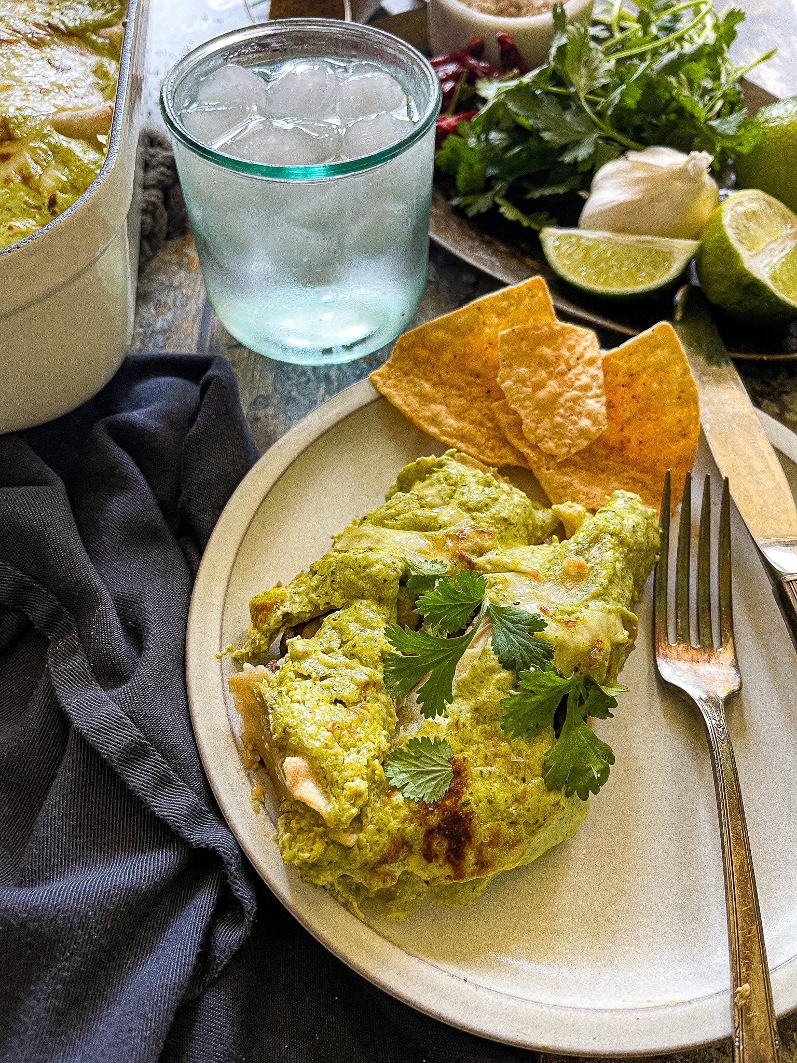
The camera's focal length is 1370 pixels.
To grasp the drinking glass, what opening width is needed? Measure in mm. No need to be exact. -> 79
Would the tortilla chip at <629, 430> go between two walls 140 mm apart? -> yes
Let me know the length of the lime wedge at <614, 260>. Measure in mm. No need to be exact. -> 51
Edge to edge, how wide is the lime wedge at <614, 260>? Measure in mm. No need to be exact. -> 23
